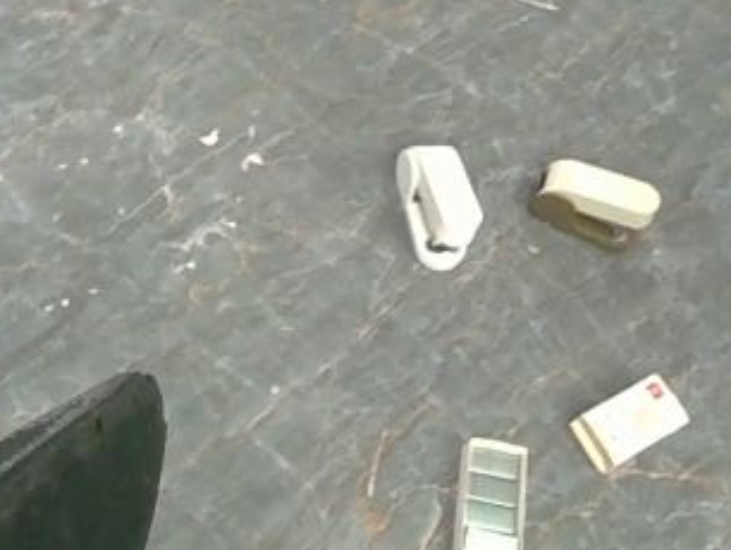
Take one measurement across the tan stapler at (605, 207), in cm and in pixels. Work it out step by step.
Actual size ~ 6.2 cm
Edge pixels: (541, 182), (646, 224)
Apparent size = sqrt((646 - 541)**2 + (224 - 182)**2) = 113 px
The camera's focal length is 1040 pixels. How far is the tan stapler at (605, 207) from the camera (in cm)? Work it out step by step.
Depth = focal length * actual size / apparent size = 1040 * 6.2 / 113 = 57.1 cm
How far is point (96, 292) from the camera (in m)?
0.479
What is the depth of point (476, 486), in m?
0.491
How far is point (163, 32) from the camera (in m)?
0.559
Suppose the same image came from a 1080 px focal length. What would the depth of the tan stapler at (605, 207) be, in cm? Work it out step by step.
Depth = focal length * actual size / apparent size = 1080 * 6.2 / 113 = 59.3 cm
